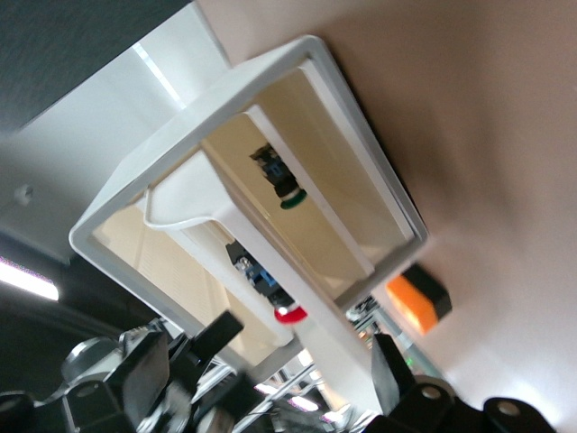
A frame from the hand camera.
Query: From the camera's viewpoint, is the red cap at (289, 315) closer in than the spot at pixel (370, 135)? Write 1 for yes and 0 for no.
Result: 1
Query: What's the extra depth of the green-capped button at (281, 185) beyond the spot at pixel (410, 406) (centimetres)? Digits only.
Result: 32.1
Query: Tell me if the spot at pixel (386, 397) is farther away than the spot at pixel (493, 180). Write 1 for yes and 0 for no.
Result: 0
Query: What's the distance to the spot at pixel (524, 378) from the camera position (centimetres)? Digits only.
Result: 48.5
Query: farther from camera: the spot at pixel (543, 268) or the spot at pixel (288, 278)?
Result: spot at pixel (543, 268)
Query: How far is it from the spot at pixel (493, 180) over to the red cap at (289, 315) (centimetres)? Digits only.
Result: 18.1
